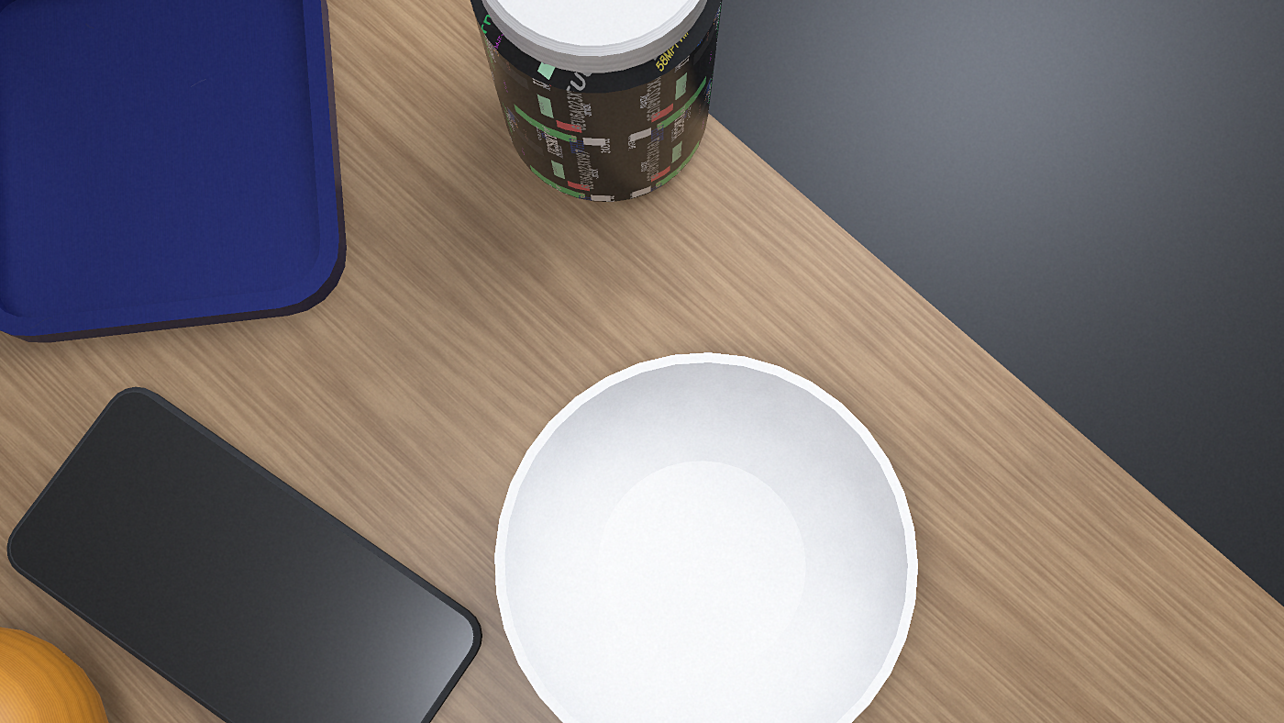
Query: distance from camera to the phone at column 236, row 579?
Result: 435 mm
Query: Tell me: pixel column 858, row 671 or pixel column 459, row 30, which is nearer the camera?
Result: pixel column 858, row 671
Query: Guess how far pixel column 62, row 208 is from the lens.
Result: 463 mm
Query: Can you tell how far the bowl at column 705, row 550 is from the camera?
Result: 440 mm
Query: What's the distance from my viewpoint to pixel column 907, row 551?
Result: 407 mm
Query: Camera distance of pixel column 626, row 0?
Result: 347 mm
